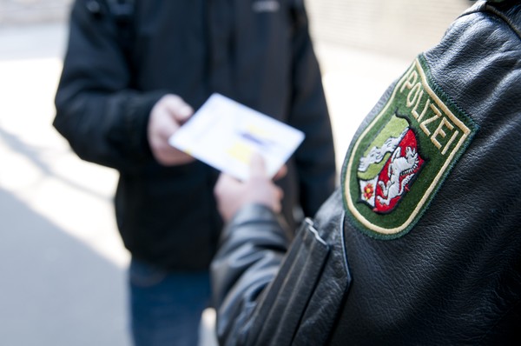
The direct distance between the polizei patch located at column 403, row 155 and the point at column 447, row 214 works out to 5.6 cm.
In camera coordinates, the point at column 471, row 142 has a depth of 55.4 cm.
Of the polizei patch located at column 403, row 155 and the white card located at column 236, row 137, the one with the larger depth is the white card.
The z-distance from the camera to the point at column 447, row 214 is 56.2 cm.
